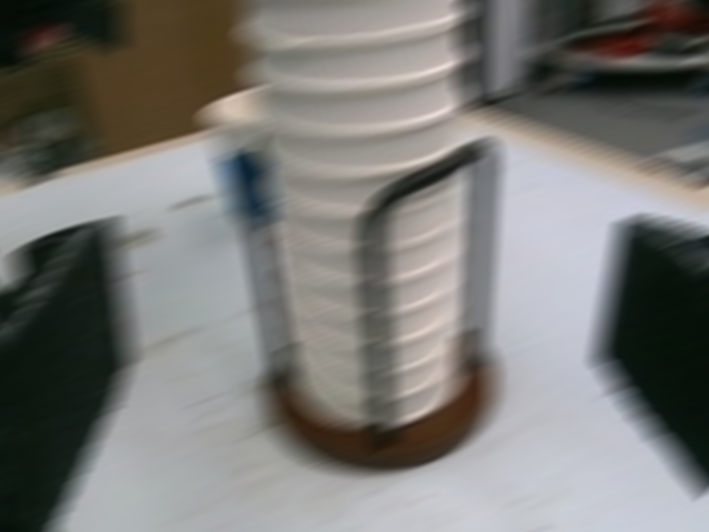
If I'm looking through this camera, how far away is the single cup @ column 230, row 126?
Along the camera's viewing axis, the single cup @ column 230, row 126 is 46.3 centimeters out.
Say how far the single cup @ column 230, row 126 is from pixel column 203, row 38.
Straight-line distance, the single cup @ column 230, row 126 to pixel column 203, row 38: 173.2 centimeters.
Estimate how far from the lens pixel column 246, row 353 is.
Pixel column 246, row 353 has a depth from the camera of 36.2 centimeters.
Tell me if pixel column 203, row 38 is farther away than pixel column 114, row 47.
Yes
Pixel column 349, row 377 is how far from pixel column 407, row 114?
The direct distance between pixel column 407, row 114 and pixel column 349, row 377 works out to 11.1 centimeters.
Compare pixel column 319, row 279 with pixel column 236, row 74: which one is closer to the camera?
Between pixel column 236, row 74 and pixel column 319, row 279, the nearer to the camera turns out to be pixel column 319, row 279.
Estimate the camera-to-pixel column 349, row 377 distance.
In this image, the depth of pixel column 349, row 377 is roughly 27.7 centimeters.
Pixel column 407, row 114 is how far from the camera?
From where the picture was taken, pixel column 407, row 114 is about 22.5 centimeters away.
